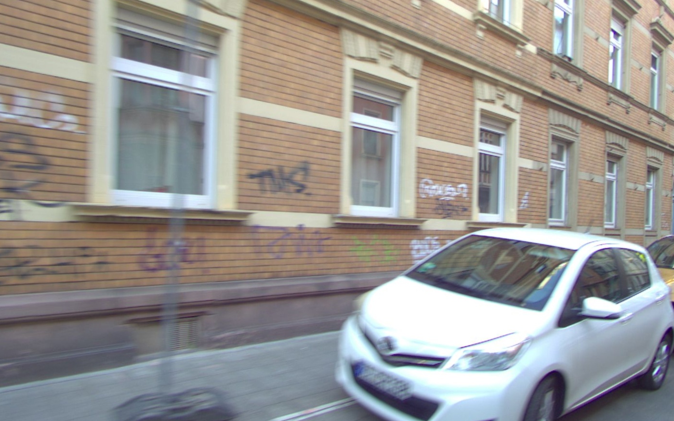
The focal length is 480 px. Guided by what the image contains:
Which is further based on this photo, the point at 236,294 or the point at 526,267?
the point at 236,294

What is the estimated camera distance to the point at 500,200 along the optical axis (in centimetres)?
951

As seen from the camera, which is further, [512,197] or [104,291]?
[512,197]

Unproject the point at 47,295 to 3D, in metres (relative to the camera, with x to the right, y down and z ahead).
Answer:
(-2.58, 0.73, 4.31)

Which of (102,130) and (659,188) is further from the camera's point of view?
(659,188)

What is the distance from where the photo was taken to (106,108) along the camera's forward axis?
4.67m

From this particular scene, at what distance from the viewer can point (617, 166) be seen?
13.2 m

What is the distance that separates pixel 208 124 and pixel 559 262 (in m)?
3.94

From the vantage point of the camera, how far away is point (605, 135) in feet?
40.0

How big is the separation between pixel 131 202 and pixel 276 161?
1.81 metres

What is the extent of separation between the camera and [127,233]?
4.81 meters

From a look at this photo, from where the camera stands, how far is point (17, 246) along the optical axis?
4.22 m

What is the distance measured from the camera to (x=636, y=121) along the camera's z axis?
13484 millimetres

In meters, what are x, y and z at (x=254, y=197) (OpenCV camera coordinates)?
(-0.98, -0.14, 5.72)

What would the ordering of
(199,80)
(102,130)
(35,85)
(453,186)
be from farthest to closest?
(453,186) > (102,130) > (35,85) > (199,80)

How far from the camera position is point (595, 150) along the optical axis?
11810 millimetres

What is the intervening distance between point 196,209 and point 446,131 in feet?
15.1

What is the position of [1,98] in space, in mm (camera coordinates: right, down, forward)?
(-2848, -913, 4171)

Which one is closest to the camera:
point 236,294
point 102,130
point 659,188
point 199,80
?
point 199,80

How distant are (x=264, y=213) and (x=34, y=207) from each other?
2356 mm

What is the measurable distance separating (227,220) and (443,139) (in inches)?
162

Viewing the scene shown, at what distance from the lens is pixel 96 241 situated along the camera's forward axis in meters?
4.61

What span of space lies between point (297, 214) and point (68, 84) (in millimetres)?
2797
